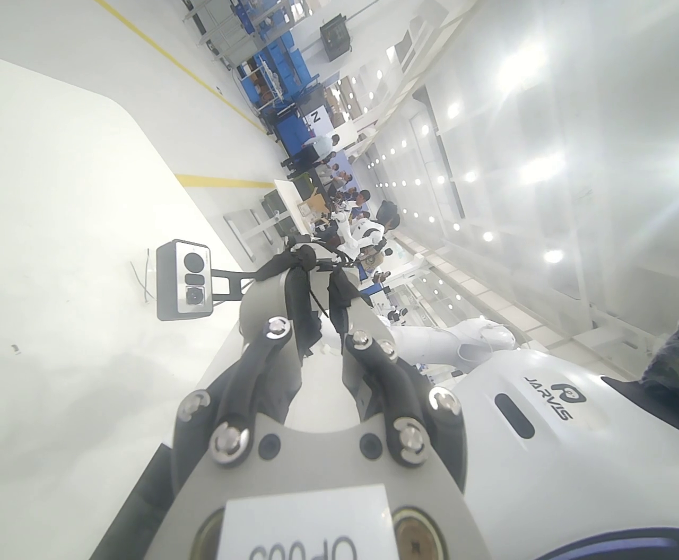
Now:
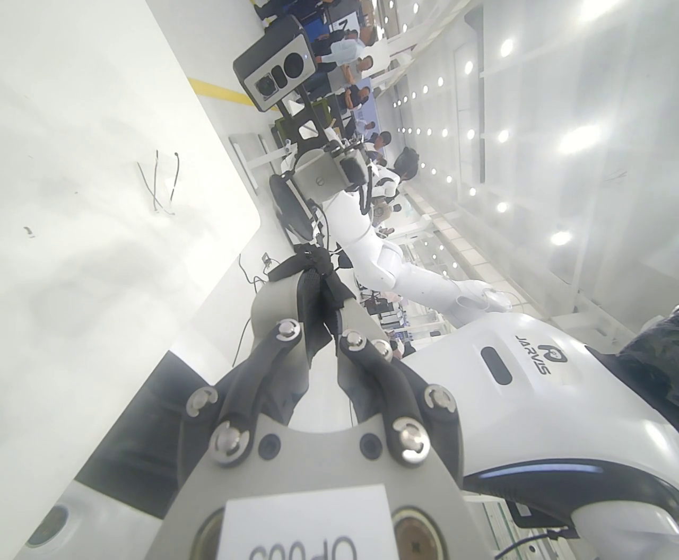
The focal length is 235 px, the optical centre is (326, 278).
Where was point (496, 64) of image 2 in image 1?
[448, 124]
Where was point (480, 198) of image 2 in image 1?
[465, 231]
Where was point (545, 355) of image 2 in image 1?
[561, 396]
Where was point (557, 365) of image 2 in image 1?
[577, 406]
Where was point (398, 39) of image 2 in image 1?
[362, 118]
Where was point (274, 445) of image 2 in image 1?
on the gripper
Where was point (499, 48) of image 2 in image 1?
[447, 112]
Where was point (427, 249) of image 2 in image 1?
[427, 285]
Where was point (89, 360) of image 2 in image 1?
[64, 482]
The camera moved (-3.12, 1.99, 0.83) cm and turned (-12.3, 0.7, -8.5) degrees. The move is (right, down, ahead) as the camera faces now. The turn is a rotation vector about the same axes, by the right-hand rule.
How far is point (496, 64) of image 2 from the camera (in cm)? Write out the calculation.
Match in image 1: (448, 124)
Lens distortion: small
Without the rotation = (448, 124) rotated by (12.3, -0.7, 8.5) degrees = (495, 66)
Disparity in y = 66 - 64 = 2 px, too small to triangulate
Depth: about 418.2 cm
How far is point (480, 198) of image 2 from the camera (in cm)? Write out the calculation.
Match in image 1: (465, 231)
Lens distortion: small
Without the rotation = (465, 231) rotated by (12.3, -0.7, 8.5) degrees = (479, 199)
Disparity in x = 479 - 480 = -1 px, too small to triangulate
Depth: about 542.1 cm
